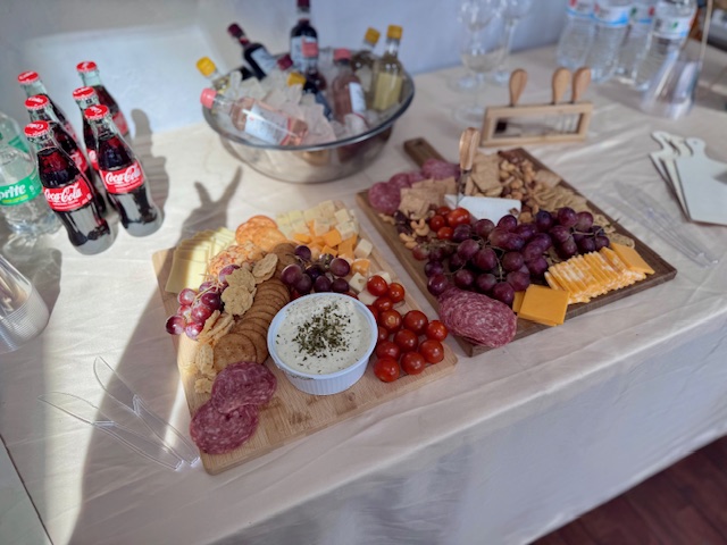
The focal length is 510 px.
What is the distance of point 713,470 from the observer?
4.50ft

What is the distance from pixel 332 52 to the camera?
130cm

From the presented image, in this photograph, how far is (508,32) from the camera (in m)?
1.52

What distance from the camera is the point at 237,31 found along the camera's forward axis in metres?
1.20

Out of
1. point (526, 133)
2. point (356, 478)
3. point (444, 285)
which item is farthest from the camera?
point (526, 133)

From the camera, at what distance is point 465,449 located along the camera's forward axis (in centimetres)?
79

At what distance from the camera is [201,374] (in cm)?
80

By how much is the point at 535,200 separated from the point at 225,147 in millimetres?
804

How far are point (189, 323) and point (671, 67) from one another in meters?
1.42

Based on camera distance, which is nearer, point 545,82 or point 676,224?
point 676,224

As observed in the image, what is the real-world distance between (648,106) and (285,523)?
1454 millimetres

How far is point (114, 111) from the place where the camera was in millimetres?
1135

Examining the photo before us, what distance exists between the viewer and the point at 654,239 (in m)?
1.06

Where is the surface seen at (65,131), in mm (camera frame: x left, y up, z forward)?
(586, 278, 1003)

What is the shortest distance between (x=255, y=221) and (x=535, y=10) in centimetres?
133

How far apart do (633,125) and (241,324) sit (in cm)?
122

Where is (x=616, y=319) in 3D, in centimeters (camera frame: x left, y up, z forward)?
(-45, -8, 90)

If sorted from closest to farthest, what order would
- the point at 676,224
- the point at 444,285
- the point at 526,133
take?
the point at 444,285, the point at 676,224, the point at 526,133

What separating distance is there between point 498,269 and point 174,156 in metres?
0.91

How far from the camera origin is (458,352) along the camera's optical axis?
86cm

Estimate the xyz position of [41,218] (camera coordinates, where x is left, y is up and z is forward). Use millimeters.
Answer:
(706, 118, 1118)

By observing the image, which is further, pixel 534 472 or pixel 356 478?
pixel 534 472

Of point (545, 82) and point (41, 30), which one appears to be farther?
point (545, 82)
